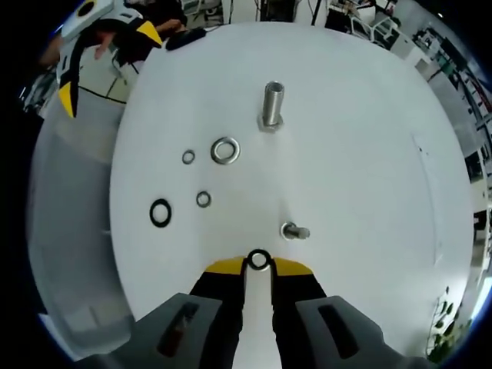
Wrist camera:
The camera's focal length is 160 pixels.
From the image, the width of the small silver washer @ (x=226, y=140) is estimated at 3.6 cm.
